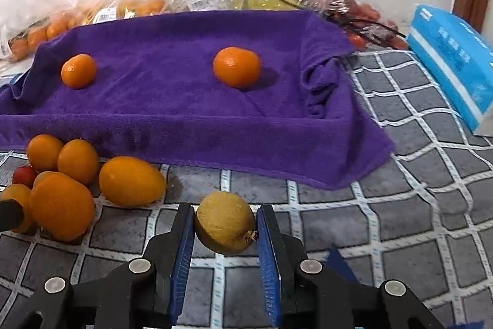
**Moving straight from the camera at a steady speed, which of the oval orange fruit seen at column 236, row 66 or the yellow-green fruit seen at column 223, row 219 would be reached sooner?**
the yellow-green fruit

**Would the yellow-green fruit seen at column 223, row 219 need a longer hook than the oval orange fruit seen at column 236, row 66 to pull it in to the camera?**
no

